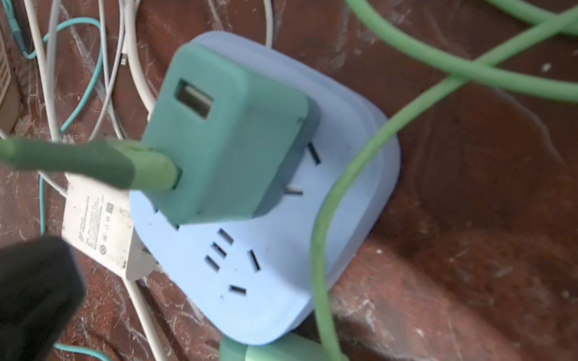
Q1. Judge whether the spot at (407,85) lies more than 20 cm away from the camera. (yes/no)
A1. No.

